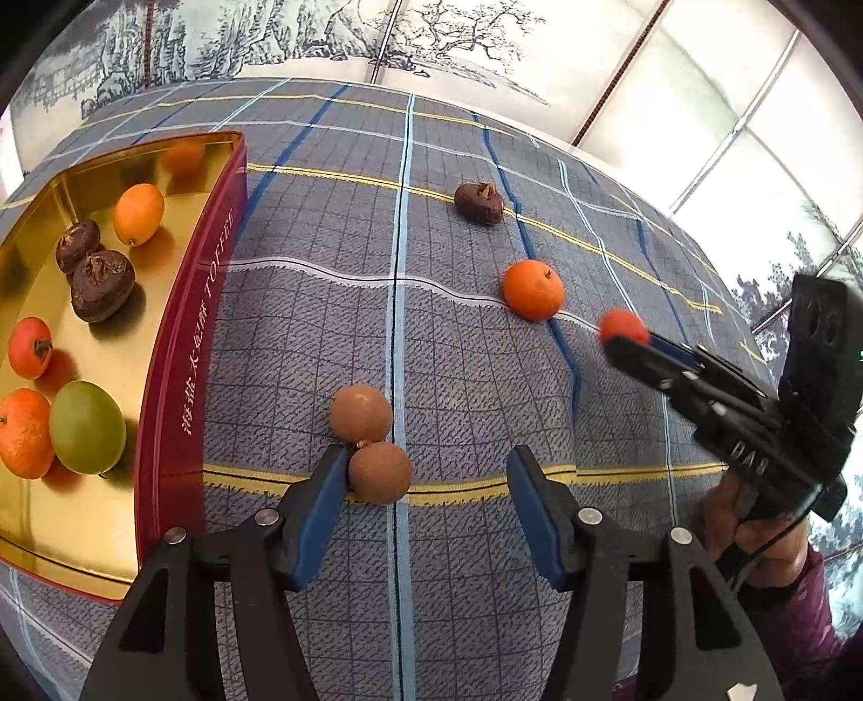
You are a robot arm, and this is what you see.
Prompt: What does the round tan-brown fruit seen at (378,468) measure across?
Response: I'd put it at 2.2 centimetres.

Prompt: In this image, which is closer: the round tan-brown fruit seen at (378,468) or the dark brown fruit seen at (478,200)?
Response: The closer one is the round tan-brown fruit.

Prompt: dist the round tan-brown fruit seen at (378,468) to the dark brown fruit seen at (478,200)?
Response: Roughly 19.8 centimetres in a straight line.

